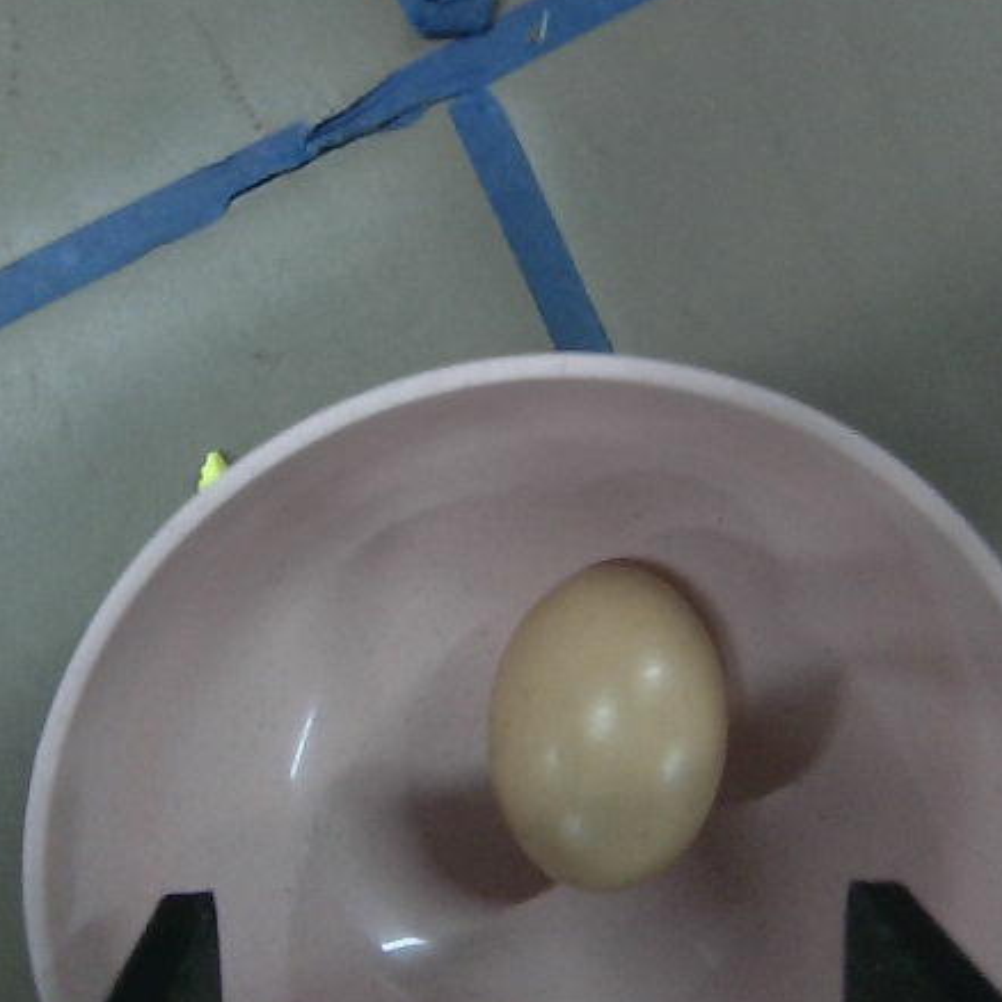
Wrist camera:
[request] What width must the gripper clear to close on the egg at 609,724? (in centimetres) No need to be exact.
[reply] ~4cm
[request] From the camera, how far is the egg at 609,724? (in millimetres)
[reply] ~174mm
